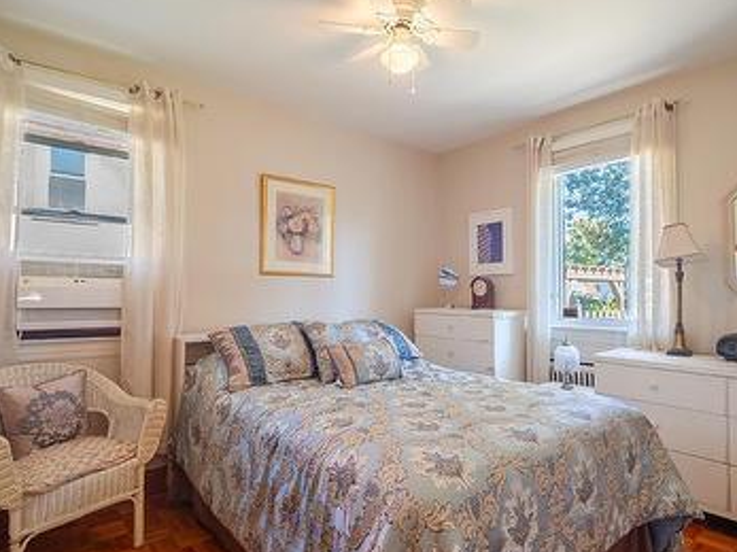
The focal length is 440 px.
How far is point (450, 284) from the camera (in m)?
4.102
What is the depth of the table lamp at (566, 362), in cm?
303.9
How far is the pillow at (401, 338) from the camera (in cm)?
297.9
